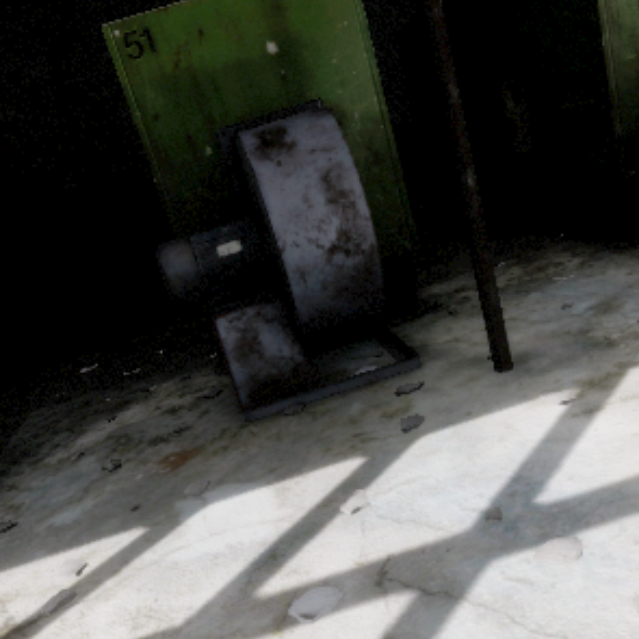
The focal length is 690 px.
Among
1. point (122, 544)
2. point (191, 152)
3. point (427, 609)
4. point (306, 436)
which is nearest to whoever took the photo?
point (427, 609)

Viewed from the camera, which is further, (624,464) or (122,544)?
(122,544)

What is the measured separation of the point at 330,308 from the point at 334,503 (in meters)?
1.80

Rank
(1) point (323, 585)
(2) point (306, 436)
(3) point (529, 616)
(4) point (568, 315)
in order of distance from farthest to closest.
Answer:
(4) point (568, 315) > (2) point (306, 436) > (1) point (323, 585) > (3) point (529, 616)

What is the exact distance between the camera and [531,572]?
2.54 m

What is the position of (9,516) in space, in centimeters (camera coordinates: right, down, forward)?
(-210, 135, 452)

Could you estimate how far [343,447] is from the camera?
13.5 feet

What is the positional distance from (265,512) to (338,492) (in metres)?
0.41

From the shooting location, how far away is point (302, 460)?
13.4 feet

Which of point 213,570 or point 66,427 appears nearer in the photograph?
point 213,570

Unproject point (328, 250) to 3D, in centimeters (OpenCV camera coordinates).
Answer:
(5, -43, 469)

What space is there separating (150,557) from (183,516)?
1.28ft

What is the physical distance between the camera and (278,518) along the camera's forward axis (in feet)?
11.4

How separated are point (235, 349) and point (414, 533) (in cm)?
252

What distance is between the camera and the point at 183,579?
316 cm

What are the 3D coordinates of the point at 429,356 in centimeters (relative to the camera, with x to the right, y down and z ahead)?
(83, 31, 530)

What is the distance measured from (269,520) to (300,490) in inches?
11.8

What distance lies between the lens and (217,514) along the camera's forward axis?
371 centimetres

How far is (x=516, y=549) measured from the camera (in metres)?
2.70

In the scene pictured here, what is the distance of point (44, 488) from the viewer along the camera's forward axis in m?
4.86

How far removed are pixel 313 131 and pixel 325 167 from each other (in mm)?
330

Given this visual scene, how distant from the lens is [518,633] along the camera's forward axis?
2.25m

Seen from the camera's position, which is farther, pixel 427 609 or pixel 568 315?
pixel 568 315
